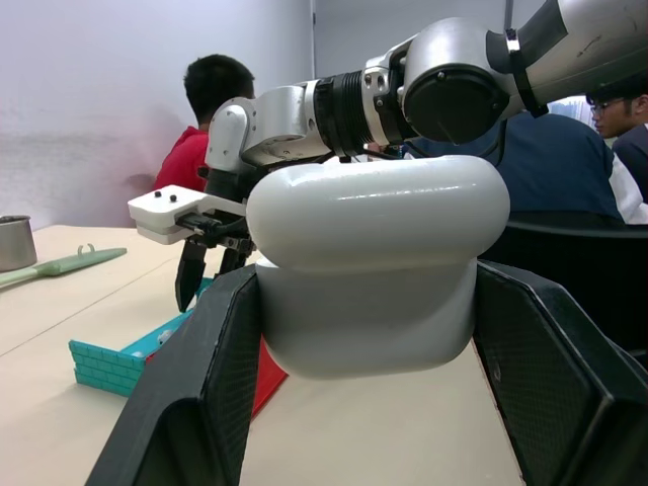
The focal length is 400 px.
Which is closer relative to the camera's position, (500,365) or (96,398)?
(500,365)

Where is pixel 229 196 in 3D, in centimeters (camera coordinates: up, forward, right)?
(4.3, 35.8, -8.3)

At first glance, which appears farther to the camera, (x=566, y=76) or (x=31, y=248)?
(x=31, y=248)

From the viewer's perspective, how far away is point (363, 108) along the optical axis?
31.5 centimetres

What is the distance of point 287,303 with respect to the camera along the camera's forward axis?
0.087 metres

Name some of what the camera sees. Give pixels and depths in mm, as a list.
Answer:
- case (370, 268): 82 mm

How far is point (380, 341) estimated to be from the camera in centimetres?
8.9

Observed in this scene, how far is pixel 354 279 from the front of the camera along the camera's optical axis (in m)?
0.085

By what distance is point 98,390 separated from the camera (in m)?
0.303

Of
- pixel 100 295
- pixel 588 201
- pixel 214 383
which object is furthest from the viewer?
pixel 588 201

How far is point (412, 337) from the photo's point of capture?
0.290 feet

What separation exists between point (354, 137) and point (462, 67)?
98 millimetres

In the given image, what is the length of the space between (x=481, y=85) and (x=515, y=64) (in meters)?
0.034

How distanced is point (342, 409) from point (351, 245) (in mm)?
230

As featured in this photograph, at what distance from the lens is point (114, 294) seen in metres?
0.494

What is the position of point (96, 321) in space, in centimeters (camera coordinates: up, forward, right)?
(-8.0, 41.6, -23.5)

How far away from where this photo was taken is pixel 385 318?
8.7 cm

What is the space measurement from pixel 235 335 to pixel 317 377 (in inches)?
1.20
